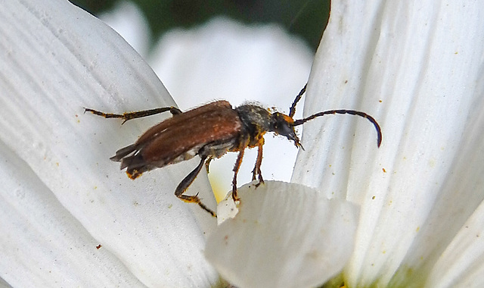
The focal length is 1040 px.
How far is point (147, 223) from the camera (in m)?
0.051
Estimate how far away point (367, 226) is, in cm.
5.2
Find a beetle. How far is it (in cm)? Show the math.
Position in the image: (209, 139)
Opposite edges: (112, 157), (370, 116)
Size in the image = sqrt((370 - 112)^2 + (157 - 116)^2) = 261 px
Physical size: about 1.3 cm
Distance from the camera = focal length * physical size / size in the image = 1040 * 1.3 / 261 = 5.2 cm
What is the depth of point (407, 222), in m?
0.052
